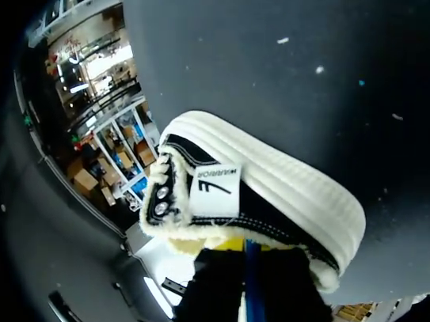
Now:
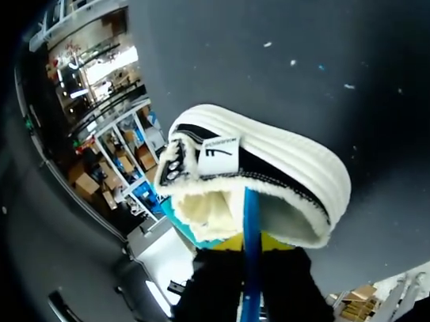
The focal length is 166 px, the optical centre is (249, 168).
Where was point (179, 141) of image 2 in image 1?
[169, 156]
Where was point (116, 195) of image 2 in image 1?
[114, 190]
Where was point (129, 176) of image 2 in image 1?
[128, 172]
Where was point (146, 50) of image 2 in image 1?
[140, 50]
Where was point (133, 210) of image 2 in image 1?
[132, 206]
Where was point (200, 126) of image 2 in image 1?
[193, 143]
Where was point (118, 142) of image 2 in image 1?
[117, 138]
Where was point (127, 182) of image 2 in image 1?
[125, 178]
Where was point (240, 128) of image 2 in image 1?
[241, 152]
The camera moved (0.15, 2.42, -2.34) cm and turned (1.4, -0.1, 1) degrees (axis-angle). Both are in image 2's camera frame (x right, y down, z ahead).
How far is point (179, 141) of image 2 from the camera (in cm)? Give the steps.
Match in image 1: (169, 156)
Lens distortion: too large to triangulate
Estimated depth ≈ 17.1 cm
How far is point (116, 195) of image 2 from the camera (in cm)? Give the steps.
Match in image 1: (114, 190)
Lens distortion: too large to triangulate
Estimated depth ≈ 235.7 cm
